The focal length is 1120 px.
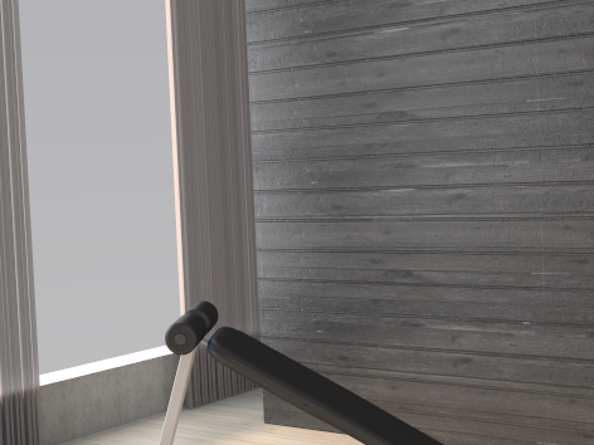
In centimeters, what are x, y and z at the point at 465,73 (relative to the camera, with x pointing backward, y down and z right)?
(-424, -55, 61)

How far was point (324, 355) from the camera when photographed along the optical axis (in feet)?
15.3

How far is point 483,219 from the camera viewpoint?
4242mm

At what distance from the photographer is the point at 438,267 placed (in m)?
4.36

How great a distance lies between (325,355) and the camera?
4669mm

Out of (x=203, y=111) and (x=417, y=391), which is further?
(x=203, y=111)

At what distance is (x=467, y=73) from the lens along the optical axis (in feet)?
13.9

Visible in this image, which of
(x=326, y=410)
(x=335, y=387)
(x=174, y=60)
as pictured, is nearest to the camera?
(x=326, y=410)

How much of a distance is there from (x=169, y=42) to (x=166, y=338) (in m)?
2.62

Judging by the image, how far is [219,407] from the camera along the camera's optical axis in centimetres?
520

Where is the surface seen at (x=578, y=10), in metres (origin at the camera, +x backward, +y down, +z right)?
(-3.99, -0.73, 0.96)

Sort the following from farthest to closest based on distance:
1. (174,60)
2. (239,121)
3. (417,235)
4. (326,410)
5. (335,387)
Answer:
(239,121) → (174,60) → (417,235) → (335,387) → (326,410)

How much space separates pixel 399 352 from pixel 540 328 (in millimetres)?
586

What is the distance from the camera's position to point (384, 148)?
4447 millimetres

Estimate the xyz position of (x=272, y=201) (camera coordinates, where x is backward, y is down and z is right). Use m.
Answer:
(-4.76, -0.09, -0.11)

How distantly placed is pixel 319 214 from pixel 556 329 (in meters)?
1.06

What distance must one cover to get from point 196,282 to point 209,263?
4.9 inches

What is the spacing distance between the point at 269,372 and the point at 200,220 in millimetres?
2507

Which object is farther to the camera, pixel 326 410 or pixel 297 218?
pixel 297 218

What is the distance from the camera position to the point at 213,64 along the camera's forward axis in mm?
5330

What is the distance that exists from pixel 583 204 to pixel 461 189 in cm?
46

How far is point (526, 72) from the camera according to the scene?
4.11 metres

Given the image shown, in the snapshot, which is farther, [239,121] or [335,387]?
[239,121]
